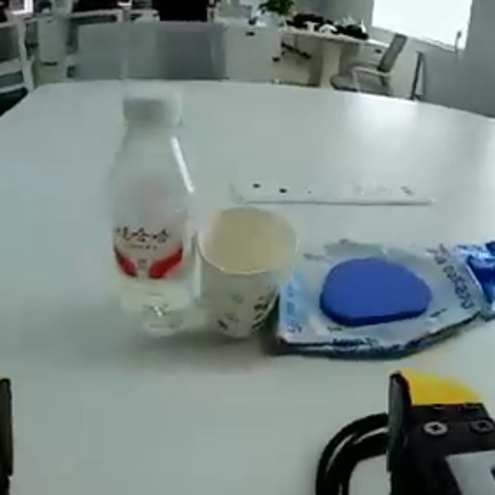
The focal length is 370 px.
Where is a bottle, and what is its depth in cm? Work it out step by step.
Location: (148, 185)
Edges: (113, 213), (190, 211)
Span in pixels = √((190 - 113)² + (213 - 211)²) = 77 px
True span ≈ 4.4 cm
Distance = focal length · true span / span in pixels = 370 · 4.4 / 77 = 21.1 cm
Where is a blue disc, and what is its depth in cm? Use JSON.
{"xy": [374, 290], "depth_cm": 29.3}
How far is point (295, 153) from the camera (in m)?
0.554
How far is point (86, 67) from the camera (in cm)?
94.8
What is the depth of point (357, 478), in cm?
17.1
